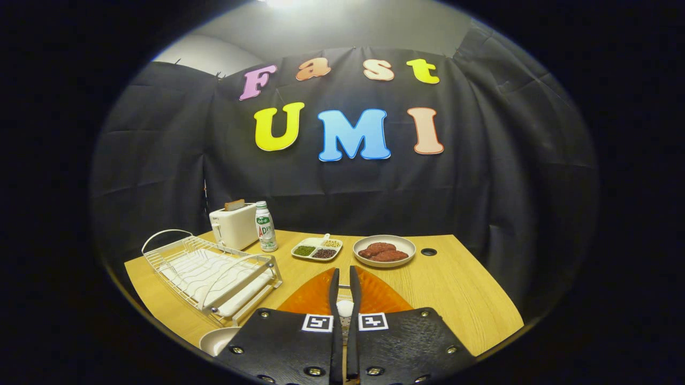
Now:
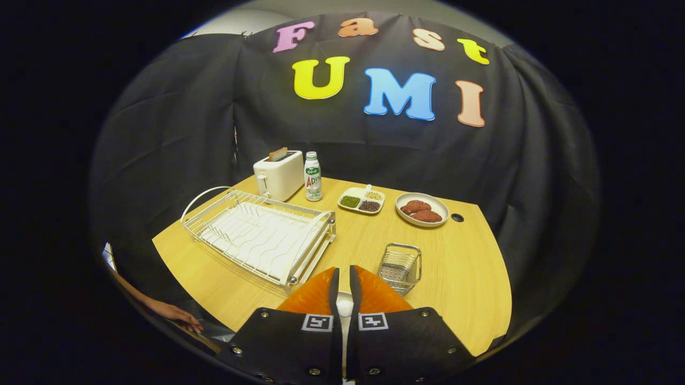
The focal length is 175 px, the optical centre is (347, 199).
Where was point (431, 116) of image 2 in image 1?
[387, 154]
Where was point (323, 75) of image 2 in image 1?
[280, 124]
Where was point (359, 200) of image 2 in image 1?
[314, 248]
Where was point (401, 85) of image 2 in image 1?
[353, 126]
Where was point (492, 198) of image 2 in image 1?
[470, 224]
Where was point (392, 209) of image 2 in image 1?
[349, 255]
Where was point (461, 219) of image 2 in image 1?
[434, 252]
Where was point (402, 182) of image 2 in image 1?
[366, 229]
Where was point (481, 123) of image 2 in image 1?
[440, 148]
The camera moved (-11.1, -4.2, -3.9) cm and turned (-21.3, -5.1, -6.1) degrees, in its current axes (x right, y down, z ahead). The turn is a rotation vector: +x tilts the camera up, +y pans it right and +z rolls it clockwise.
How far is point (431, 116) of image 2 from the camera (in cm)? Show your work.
In image 1: (387, 154)
Lens distortion: too large to triangulate
Estimated depth: about 67.8 cm
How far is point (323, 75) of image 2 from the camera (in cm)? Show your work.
In image 1: (280, 124)
Lens distortion: too large to triangulate
Estimated depth: about 65.3 cm
